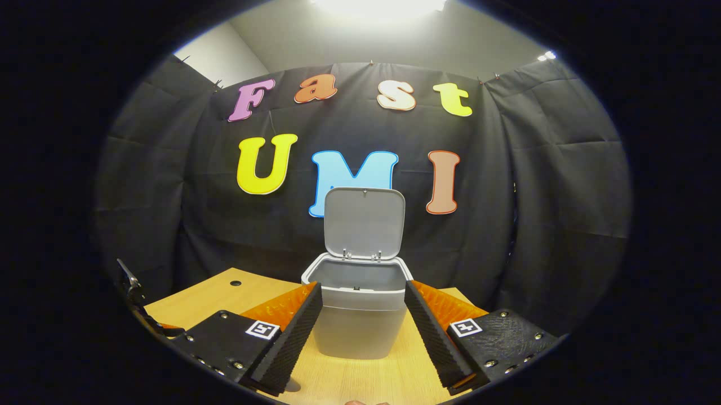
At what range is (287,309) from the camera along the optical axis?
0.300 feet

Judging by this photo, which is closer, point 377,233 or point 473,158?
point 377,233

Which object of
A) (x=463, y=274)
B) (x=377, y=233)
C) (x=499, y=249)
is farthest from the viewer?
(x=463, y=274)

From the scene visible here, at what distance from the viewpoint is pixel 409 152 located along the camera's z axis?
0.695 metres

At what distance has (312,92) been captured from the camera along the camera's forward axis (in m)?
0.686

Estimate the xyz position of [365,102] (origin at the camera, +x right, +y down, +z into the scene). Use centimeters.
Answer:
(1.0, -54.3, 68.8)

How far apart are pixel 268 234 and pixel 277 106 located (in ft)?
2.283

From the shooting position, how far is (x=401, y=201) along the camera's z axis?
41.0 centimetres

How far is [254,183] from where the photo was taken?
2.221ft

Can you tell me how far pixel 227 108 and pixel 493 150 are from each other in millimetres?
1428

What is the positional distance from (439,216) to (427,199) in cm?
10.3

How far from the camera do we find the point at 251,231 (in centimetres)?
70.1

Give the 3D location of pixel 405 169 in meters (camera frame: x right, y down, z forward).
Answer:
(0.172, -0.174, 0.699)

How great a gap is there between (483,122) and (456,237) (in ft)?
2.181

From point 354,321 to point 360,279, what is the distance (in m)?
0.201

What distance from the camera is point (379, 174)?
683mm

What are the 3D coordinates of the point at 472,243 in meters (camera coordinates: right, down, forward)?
(0.505, 0.188, 0.710)

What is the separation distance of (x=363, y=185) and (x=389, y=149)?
0.659 ft

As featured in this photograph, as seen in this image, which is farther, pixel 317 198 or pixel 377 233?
pixel 317 198

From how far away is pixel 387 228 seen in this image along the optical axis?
429 mm

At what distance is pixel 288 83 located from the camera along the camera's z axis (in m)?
0.679

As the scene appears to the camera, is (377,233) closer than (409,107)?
Yes

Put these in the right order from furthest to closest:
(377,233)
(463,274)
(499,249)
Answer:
(463,274) > (499,249) > (377,233)
